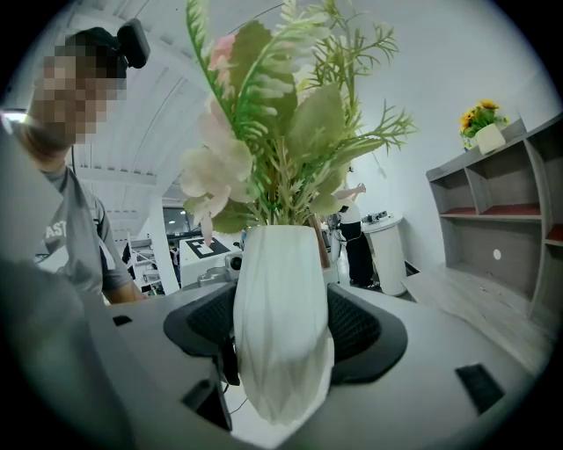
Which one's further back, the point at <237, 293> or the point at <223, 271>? the point at <223, 271>
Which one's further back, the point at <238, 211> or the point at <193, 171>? the point at <238, 211>
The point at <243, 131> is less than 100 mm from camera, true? yes
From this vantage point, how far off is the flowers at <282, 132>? roughly 72 mm
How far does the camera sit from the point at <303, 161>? roughly 81 mm
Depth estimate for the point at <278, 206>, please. roughly 89 mm
